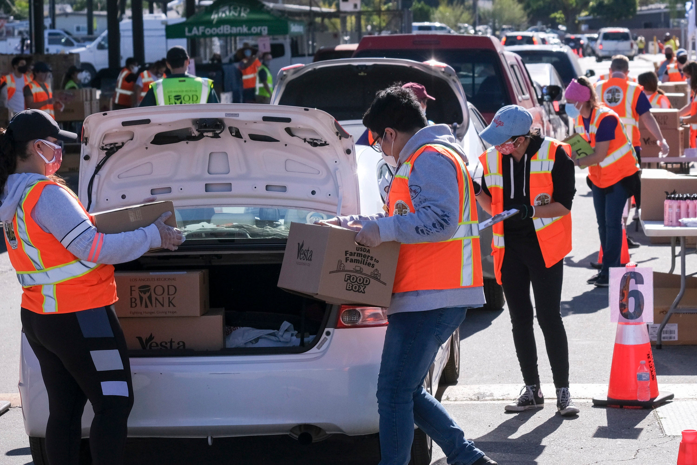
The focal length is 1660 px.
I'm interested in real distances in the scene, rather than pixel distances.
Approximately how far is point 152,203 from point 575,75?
23.6 m

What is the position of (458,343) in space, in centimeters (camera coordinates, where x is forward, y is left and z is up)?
(1007, -67, -67)

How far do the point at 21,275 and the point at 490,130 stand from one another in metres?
3.00

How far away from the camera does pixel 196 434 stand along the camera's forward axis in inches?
286

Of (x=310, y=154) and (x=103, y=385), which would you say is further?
(x=310, y=154)

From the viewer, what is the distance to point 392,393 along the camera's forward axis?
6.72 m

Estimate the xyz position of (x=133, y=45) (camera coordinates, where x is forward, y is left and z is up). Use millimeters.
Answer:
(42060, 5453, 4734)

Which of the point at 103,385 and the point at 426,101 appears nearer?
the point at 103,385

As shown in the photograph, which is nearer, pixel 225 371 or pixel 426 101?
pixel 225 371

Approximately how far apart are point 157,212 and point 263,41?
31596 mm

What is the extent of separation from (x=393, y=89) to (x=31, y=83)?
64.8 feet

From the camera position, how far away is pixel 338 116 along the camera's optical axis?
15.6 metres

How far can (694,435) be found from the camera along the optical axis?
6089 millimetres

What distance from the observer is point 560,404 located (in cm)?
919

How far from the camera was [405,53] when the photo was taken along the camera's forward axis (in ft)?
59.0

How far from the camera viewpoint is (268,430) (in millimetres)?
7228

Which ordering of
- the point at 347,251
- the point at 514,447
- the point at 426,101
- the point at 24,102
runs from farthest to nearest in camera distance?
1. the point at 24,102
2. the point at 426,101
3. the point at 514,447
4. the point at 347,251

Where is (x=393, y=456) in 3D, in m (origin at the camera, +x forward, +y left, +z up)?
(6.81, -0.19, -0.92)

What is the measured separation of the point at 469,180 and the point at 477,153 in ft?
22.7

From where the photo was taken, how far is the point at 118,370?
22.0ft

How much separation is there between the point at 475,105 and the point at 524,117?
28.8 feet

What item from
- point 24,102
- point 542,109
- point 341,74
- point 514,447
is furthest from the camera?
point 24,102

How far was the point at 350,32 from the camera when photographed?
67.0 meters
